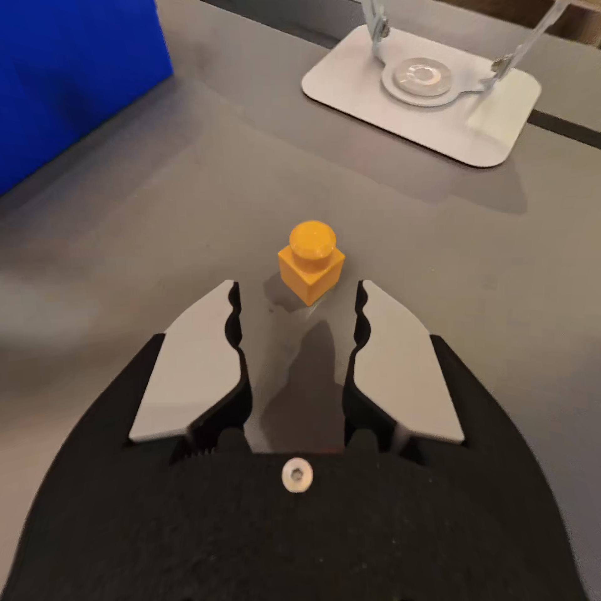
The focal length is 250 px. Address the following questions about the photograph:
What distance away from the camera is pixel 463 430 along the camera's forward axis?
0.200ft

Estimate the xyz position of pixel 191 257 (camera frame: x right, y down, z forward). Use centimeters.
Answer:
(-8.8, -3.5, 20.3)

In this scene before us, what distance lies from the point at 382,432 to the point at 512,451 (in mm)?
28

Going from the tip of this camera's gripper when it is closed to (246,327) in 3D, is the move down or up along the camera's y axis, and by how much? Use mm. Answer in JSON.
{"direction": "down", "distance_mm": 29}

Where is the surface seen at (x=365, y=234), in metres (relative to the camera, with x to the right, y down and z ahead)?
(0.054, -0.055, 0.212)

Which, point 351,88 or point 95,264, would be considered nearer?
point 95,264

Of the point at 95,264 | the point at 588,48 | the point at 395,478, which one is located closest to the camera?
the point at 395,478

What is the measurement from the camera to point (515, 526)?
0.151 ft

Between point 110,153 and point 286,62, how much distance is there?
0.23m

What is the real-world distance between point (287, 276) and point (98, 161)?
0.23 metres

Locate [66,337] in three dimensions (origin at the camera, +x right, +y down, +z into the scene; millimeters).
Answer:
(-165, 26, 178)

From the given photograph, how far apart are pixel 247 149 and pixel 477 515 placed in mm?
288

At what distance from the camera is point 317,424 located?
0.16m

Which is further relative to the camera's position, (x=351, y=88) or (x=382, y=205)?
(x=351, y=88)

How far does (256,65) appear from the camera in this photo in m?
0.30

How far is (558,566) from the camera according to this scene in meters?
0.04

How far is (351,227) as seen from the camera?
214 mm

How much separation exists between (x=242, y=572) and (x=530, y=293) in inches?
9.60

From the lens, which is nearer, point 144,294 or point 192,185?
point 144,294

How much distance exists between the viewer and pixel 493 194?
0.743 ft

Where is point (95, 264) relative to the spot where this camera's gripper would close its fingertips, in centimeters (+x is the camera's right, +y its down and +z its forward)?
(-16.2, -1.9, 5.6)

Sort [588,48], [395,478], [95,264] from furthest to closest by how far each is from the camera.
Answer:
[588,48], [95,264], [395,478]

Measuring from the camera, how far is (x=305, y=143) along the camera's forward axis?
0.821 feet

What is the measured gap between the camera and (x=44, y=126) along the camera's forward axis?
0.721ft

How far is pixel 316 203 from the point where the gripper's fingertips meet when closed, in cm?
11.1

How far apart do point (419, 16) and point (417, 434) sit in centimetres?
50.8

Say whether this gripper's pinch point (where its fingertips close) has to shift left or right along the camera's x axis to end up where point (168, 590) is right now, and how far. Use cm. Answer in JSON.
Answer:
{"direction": "left", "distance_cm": 1.9}
